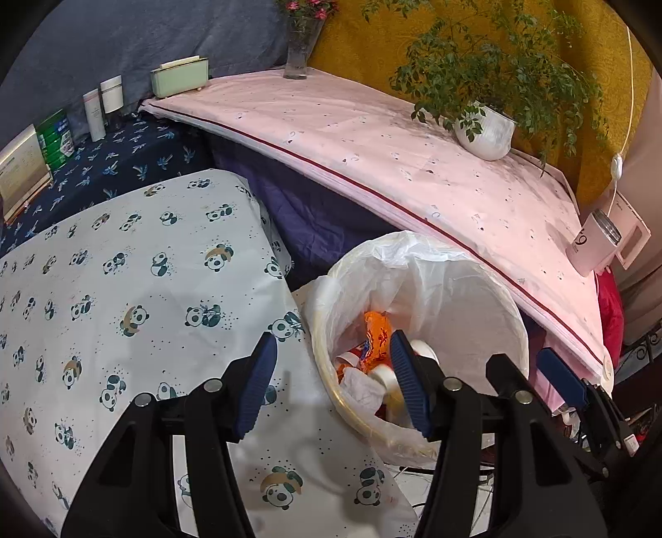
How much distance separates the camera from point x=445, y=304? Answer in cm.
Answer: ~34.5 centimetres
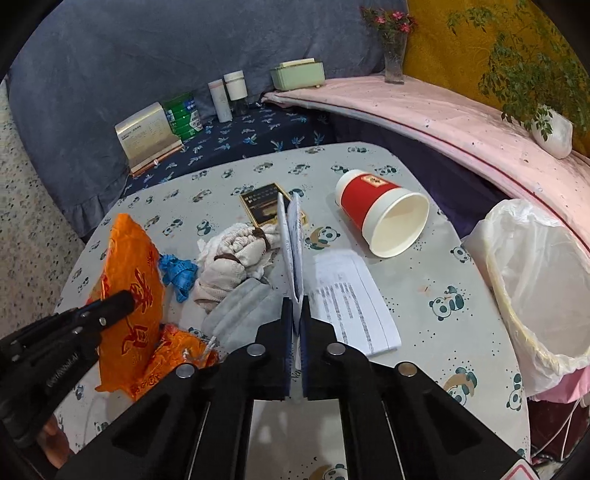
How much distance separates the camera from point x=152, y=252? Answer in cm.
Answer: ~17.2 centimetres
